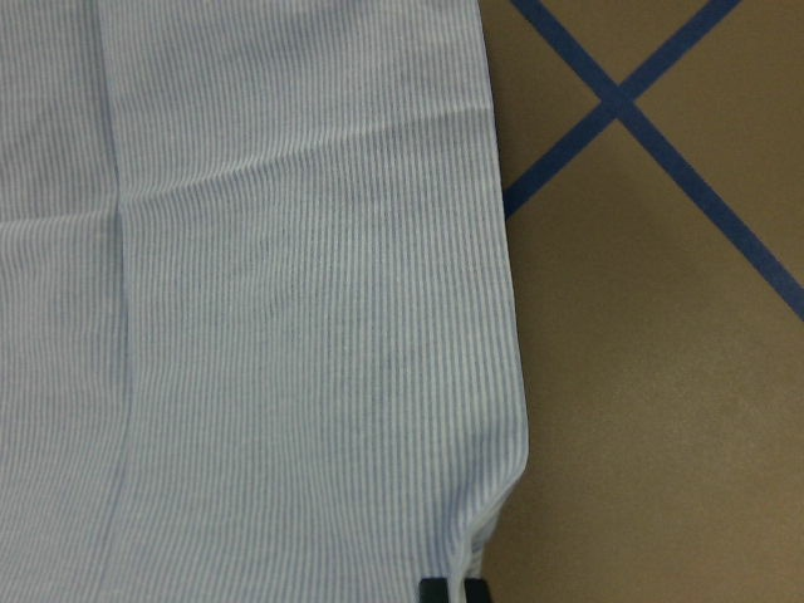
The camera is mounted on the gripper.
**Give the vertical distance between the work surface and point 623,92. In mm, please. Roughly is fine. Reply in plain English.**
It's 0 mm up.

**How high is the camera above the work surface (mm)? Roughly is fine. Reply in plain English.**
The camera is at 260 mm.

